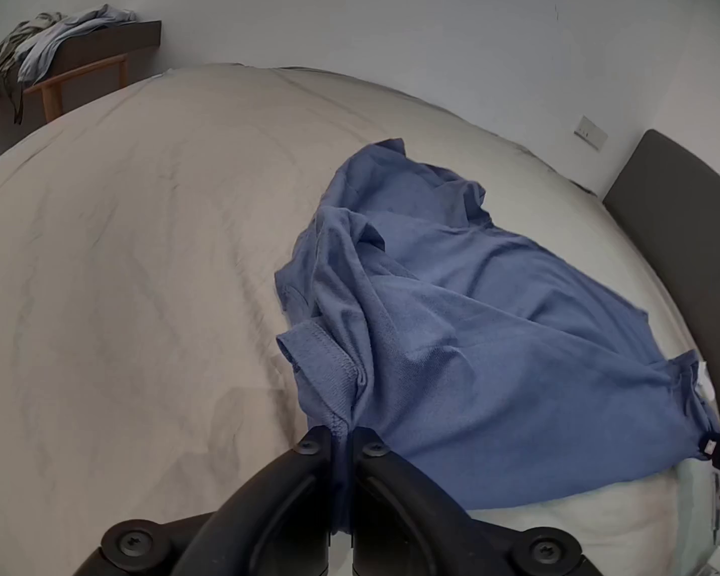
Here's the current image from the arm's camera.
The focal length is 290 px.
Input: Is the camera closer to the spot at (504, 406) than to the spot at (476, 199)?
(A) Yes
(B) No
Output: A
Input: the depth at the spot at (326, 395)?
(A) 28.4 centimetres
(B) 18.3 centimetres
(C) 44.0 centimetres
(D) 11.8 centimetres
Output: D
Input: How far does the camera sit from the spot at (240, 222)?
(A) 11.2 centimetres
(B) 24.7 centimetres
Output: B
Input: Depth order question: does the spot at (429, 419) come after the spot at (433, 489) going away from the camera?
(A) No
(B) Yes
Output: B
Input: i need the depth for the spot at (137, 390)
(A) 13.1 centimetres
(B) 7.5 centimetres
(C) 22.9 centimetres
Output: A
